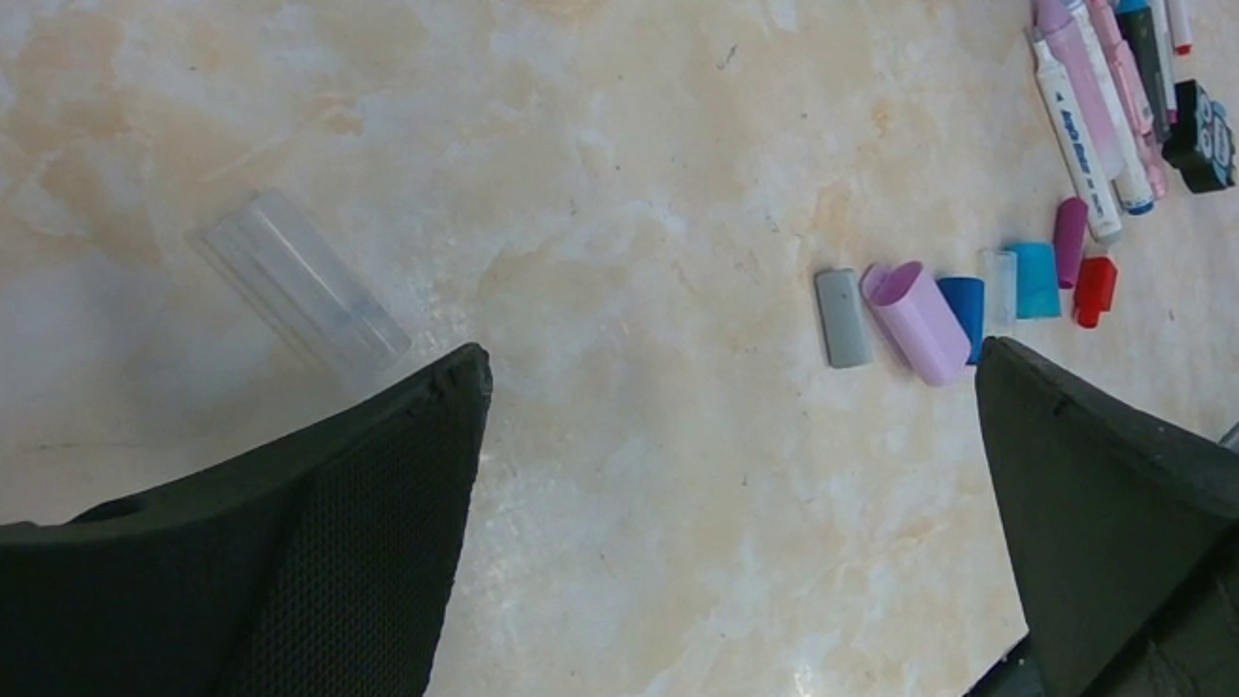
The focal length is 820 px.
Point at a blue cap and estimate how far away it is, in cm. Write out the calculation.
Position in the image: (1034, 254)
Edge pixels: (1031, 243), (1039, 318)
Size in pixels = √((1039 − 1031)² + (318 − 243)²) = 75 px
True size ≈ 3.1 cm
Depth = focal length × true size / size in pixels = 820 × 3.1 / 75 = 33.9 cm
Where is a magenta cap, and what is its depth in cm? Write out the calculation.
Position in the image: (1073, 210)
Edge pixels: (1070, 199), (1070, 288)
Size in pixels = 288 − 199 = 89 px
True size ≈ 4.2 cm
Depth = focal length × true size / size in pixels = 820 × 4.2 / 89 = 38.7 cm
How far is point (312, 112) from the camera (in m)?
0.164
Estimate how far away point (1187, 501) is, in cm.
8.0
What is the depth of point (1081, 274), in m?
0.382
